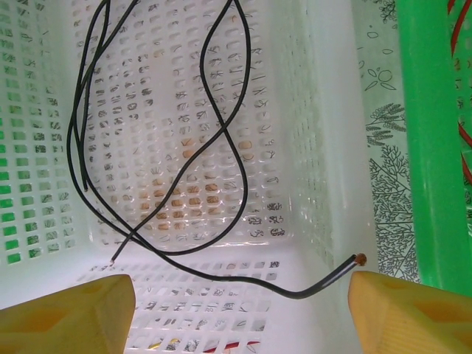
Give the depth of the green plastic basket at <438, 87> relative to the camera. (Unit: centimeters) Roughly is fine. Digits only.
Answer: 10
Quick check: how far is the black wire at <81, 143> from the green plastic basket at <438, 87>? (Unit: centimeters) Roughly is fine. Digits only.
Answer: 26
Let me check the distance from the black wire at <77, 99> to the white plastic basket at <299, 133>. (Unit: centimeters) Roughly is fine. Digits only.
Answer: 20
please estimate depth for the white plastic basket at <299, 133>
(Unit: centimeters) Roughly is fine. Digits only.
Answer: 18
